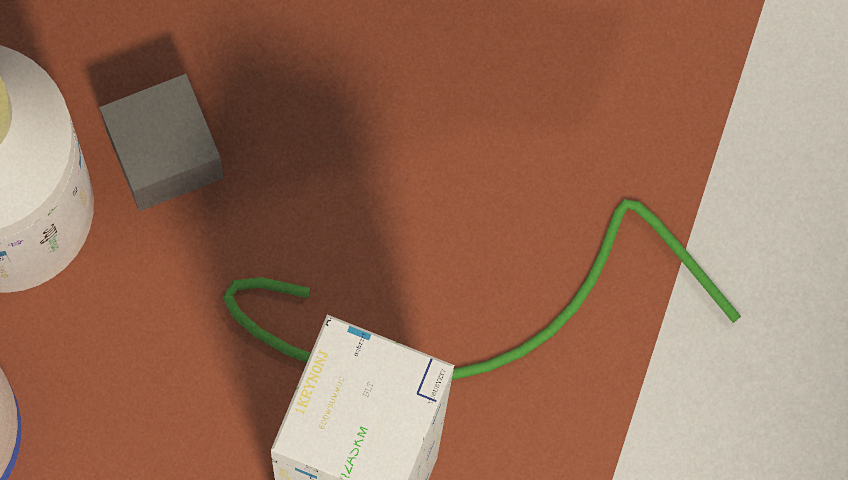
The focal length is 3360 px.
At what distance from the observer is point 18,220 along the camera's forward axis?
3.426 ft

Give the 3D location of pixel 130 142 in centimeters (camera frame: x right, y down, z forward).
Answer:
(-9.8, -3.2, 111.7)

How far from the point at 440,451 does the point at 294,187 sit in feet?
0.340

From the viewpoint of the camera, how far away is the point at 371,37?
45.62 inches

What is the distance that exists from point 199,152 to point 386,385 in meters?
0.193

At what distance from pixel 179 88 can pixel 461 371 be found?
0.134 meters

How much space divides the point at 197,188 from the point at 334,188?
47 mm

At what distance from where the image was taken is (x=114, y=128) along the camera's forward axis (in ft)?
3.668

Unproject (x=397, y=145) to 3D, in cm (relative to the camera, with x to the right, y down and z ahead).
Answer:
(-0.9, -3.2, 115.1)

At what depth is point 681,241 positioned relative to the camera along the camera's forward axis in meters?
1.146

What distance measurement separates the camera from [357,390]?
0.949 metres

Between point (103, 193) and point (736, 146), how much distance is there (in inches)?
8.56

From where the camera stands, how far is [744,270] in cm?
114.5

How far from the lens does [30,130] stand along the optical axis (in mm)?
1033

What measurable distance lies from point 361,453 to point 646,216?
23.0 cm

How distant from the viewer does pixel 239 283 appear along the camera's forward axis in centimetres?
113.6

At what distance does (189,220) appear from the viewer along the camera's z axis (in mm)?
1144

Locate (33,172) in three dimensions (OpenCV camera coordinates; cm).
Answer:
(-12.1, -2.1, 103.8)
